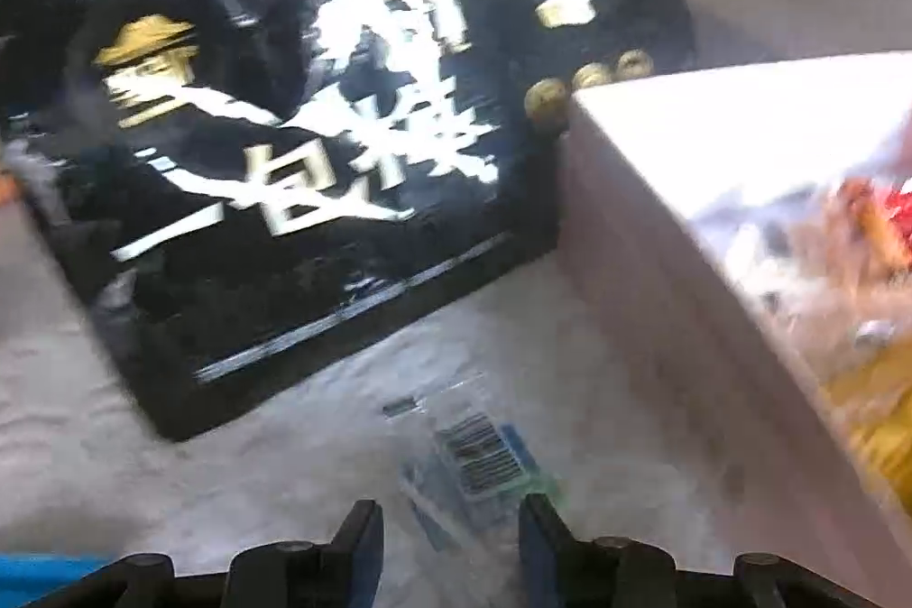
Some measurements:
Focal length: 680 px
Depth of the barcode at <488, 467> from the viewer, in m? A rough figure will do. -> 0.19 m
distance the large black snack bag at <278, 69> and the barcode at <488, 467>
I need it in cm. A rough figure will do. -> 13 cm
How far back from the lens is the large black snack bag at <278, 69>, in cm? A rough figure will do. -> 17 cm
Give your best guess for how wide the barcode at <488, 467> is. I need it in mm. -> 16 mm
